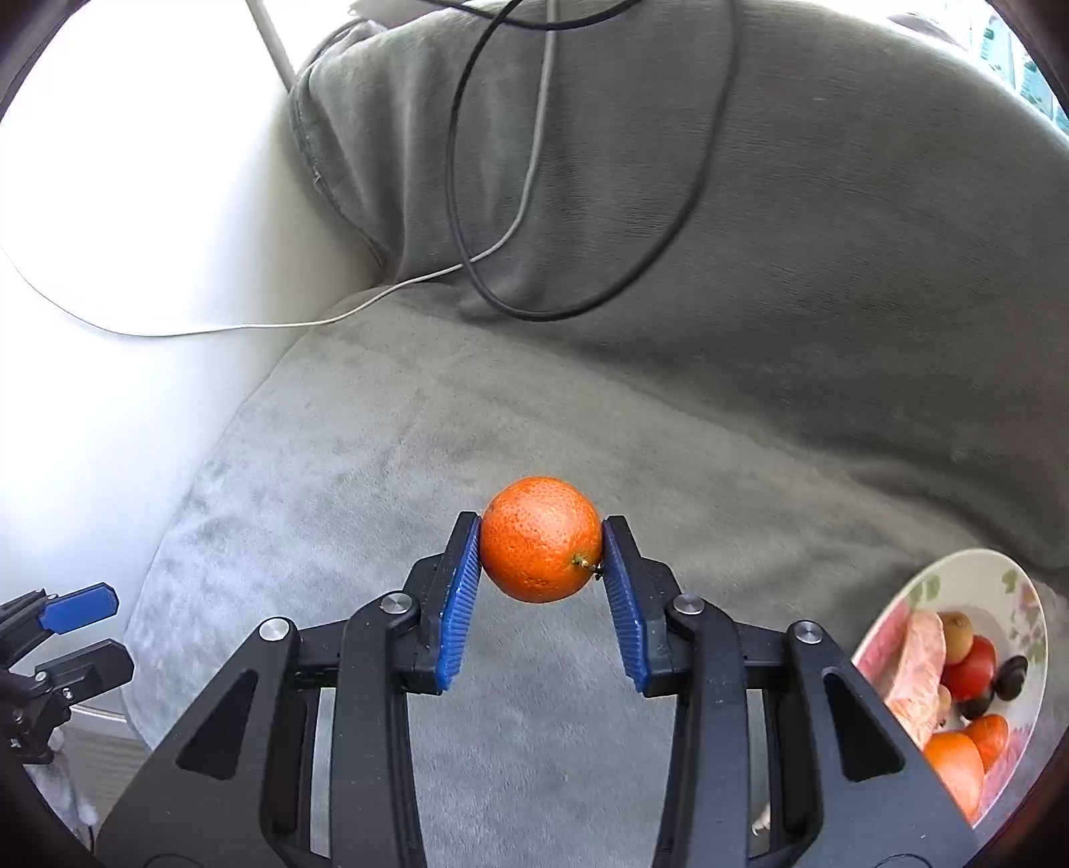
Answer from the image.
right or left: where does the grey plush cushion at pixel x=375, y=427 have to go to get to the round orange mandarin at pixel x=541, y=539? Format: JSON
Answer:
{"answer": "right"}
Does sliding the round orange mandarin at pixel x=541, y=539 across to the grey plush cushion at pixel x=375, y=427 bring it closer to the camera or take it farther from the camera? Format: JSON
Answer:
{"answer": "farther"}
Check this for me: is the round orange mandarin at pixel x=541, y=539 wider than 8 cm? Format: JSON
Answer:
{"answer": false}
